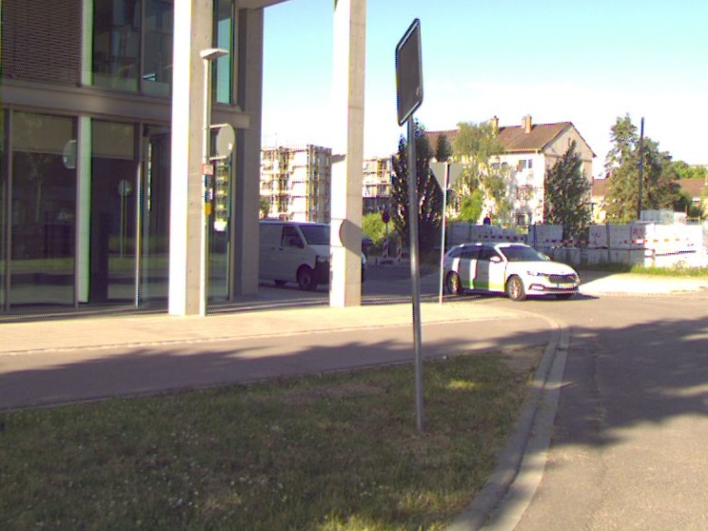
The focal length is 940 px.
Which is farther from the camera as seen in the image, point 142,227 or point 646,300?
point 646,300

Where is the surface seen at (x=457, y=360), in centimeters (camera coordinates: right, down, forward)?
(134, 118, 1246)

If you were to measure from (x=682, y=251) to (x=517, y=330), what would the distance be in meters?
22.8

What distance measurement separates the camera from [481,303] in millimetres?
22762

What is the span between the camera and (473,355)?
41.4 ft

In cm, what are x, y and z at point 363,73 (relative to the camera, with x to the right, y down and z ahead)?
(18, -392, 2001)

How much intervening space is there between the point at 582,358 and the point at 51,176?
3634cm

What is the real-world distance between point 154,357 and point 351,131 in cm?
929

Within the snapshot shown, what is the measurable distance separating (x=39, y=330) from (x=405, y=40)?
26.8ft

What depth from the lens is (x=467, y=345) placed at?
45.4ft

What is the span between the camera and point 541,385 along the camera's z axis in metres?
9.57

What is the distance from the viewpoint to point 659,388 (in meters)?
10.0

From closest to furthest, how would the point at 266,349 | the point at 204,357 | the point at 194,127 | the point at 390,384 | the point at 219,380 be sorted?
the point at 390,384 < the point at 219,380 < the point at 204,357 < the point at 266,349 < the point at 194,127

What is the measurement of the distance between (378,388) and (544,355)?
4682 mm

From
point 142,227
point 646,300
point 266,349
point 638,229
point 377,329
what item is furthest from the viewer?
point 638,229

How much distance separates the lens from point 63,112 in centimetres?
1727

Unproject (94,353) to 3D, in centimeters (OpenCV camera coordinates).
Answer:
(-327, 106, 1176)

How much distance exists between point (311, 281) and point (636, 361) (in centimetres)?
1470

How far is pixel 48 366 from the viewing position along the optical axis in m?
10.6

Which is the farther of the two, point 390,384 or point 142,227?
point 142,227

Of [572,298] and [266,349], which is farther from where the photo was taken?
[572,298]

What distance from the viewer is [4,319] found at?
15736mm

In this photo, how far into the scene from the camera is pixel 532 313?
769 inches
